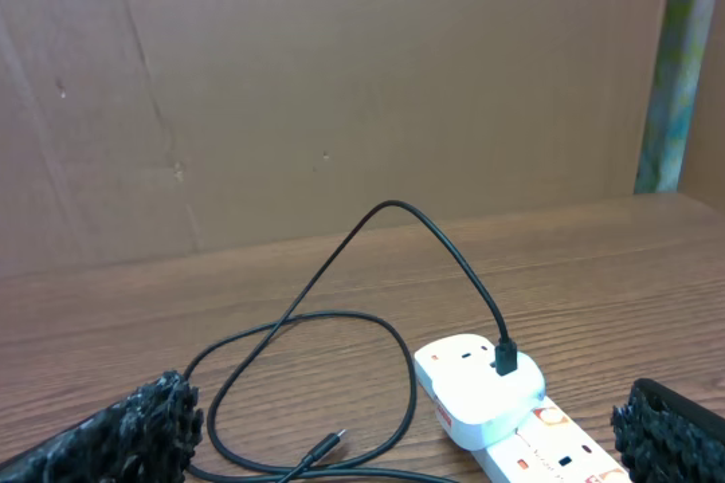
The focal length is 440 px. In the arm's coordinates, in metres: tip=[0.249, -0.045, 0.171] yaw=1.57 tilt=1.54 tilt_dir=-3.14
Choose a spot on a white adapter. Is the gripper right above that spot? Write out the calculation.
White adapter: at (484, 400)
Going straight down, the gripper lands: below the picture
Error right in the picture ≈ 0.031 m
Error up in the picture ≈ 0.120 m
Picture right, in the arm's axes = (cos(yaw), sin(yaw)) = (cos(1.57), sin(1.57)) = (0.001, 1.000)
Picture up, in the arm's axes = (-sin(yaw), cos(yaw)) = (-1.000, 0.001)
Move = error right × picture right + error up × picture up = 0.031 × (0.001, 1.000) + 0.120 × (-1.000, 0.001) = (-0.120, 0.031) m
New position = tip + move = (0.249, -0.045) + (-0.120, 0.031) = (0.129, -0.014) m
Distance to move = √((-0.120)² + 0.031²) = 0.124 m
Lined up (within 0.02 m)? 0.124 ≥ 0.02, so no
